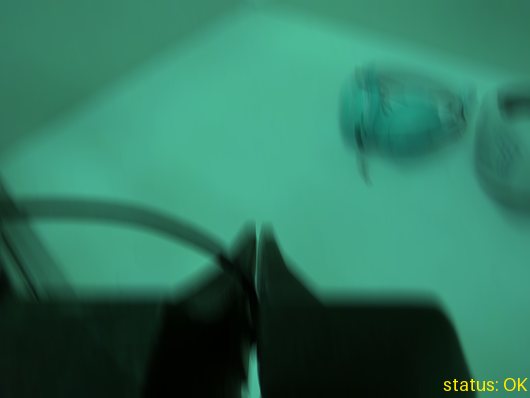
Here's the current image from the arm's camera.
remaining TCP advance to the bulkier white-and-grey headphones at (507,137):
20.6 centimetres.
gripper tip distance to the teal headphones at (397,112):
35.1 centimetres.
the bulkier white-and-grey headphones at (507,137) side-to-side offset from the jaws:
Right by 27.1 centimetres.
